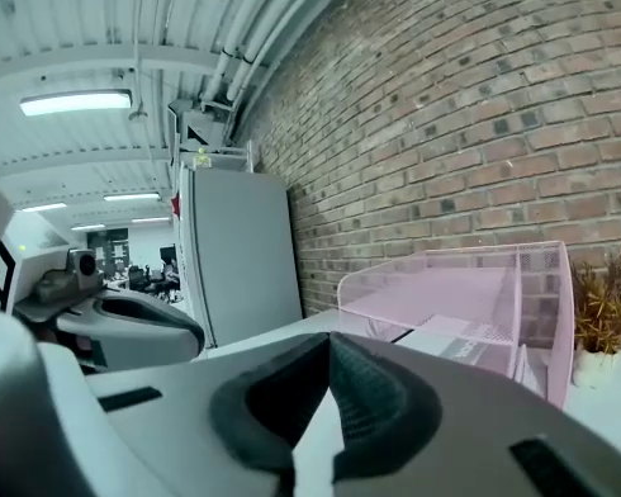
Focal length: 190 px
Operator: The organizer at pixel x=483, y=288 is how far from the camera?
Robot: About 227 millimeters.
Operator: Camera distance of the notebook at pixel x=459, y=334?
Robot: About 142 millimeters.
Operator: From the camera, how far is the spot at x=262, y=169?
Robot: About 1467 millimeters.
Operator: What margin of depth does the spot at x=249, y=90 have over the spot at x=337, y=88?
Robot: About 815 millimeters.
